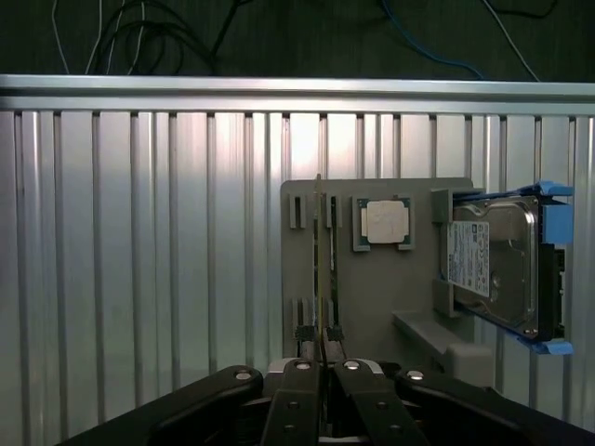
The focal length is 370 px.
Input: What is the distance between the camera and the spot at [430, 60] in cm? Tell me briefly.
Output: I'd say 126 cm.
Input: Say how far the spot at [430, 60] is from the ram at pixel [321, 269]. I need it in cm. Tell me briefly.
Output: It comes to 116 cm.
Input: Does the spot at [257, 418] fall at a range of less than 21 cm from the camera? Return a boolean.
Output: true
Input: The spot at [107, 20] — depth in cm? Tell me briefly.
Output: Roughly 121 cm from the viewpoint.
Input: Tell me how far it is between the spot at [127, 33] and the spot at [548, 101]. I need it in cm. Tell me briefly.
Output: ~128 cm
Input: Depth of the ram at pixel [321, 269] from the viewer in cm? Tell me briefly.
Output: Roughly 38 cm.
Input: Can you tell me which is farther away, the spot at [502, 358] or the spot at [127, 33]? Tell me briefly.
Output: The spot at [127, 33] is the farther one.
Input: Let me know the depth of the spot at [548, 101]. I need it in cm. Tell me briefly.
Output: Its depth is about 40 cm.
